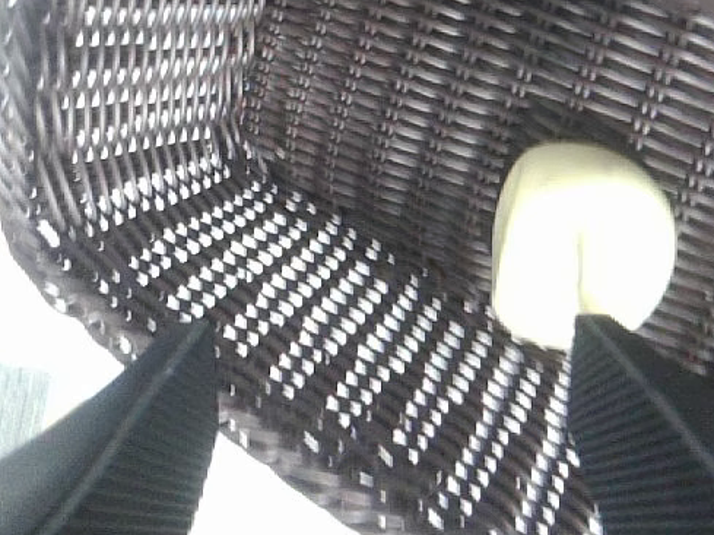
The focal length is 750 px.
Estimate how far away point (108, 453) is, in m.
0.081
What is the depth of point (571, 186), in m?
0.231
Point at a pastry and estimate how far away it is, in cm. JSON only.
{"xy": [586, 241], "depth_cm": 23.4}
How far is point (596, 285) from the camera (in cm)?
23.6
